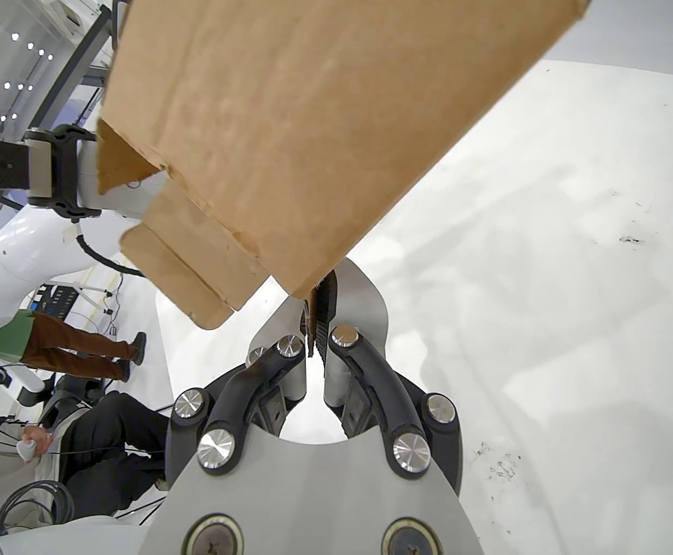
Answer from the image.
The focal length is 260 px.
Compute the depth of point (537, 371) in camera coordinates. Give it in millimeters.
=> 168 mm
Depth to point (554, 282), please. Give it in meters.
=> 0.18 m
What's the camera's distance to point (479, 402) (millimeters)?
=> 181 mm
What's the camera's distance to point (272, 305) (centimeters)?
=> 33 cm
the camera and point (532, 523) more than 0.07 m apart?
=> yes
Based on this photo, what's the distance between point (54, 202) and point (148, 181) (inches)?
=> 2 in
